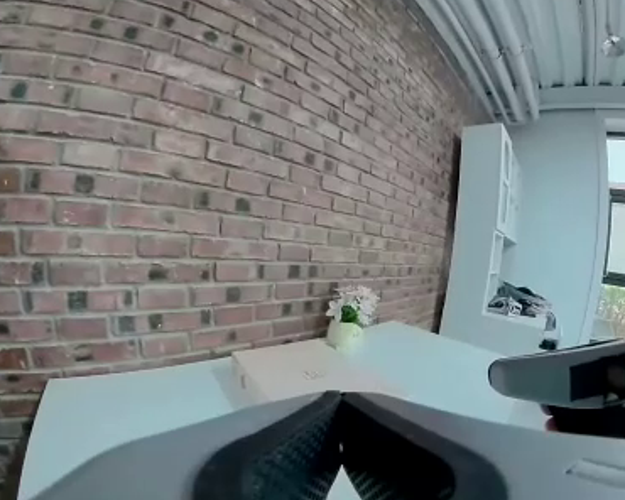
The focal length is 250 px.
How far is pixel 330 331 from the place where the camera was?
0.80 meters

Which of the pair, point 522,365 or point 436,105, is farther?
point 436,105

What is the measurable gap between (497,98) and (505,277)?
164.1cm

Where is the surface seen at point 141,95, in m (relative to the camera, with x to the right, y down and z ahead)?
(-0.370, -0.335, 0.459)

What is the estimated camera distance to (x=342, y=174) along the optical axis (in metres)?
0.86

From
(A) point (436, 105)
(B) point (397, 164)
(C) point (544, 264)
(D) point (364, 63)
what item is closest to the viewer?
(D) point (364, 63)

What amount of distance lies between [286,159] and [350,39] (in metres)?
0.58

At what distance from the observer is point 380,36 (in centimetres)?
91.4

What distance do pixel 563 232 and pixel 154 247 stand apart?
2.83 meters

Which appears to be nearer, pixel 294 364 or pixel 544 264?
pixel 294 364

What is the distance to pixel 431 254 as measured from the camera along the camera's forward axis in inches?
53.80

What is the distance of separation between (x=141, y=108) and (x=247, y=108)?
10.14 inches

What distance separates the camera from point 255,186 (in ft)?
2.17

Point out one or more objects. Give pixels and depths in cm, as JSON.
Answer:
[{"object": "folder", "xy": [293, 370], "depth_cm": 48.4}]

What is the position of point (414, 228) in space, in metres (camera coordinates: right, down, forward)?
(0.506, -0.111, 1.207)

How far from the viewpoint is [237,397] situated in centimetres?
46.4

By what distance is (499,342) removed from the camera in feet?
3.82

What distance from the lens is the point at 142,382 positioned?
459mm
